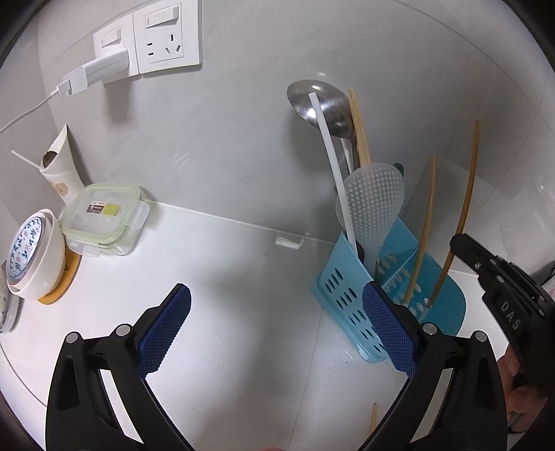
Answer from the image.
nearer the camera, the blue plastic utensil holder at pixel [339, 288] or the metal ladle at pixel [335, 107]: The metal ladle.
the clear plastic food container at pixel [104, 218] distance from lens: 0.260 m.
